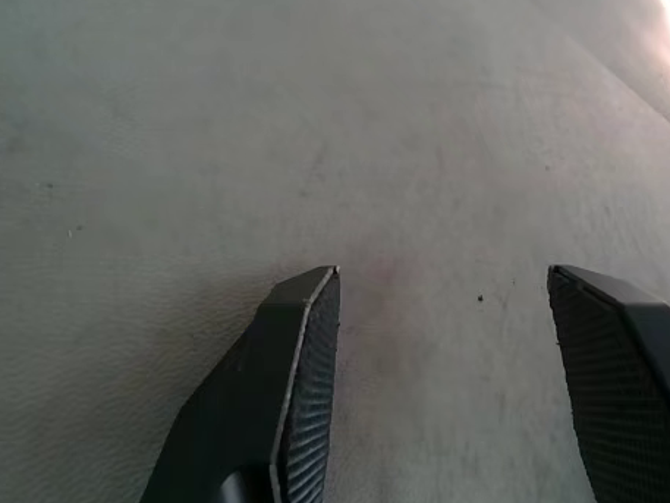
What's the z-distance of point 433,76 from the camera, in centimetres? 18.3
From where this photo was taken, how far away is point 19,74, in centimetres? 9.4
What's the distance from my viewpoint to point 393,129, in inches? 6.1
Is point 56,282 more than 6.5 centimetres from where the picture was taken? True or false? true
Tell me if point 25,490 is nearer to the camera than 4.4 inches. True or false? true
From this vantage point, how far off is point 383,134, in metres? 0.151
